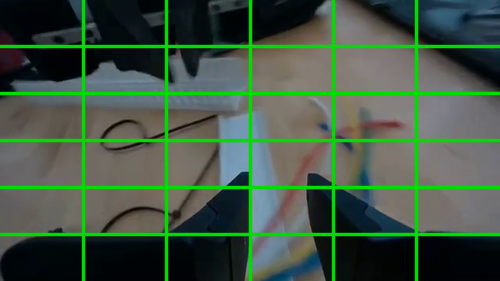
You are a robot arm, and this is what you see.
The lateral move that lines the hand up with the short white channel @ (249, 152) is 0.5 inches left.
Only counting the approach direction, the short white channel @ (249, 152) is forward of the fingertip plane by 6.4 inches.
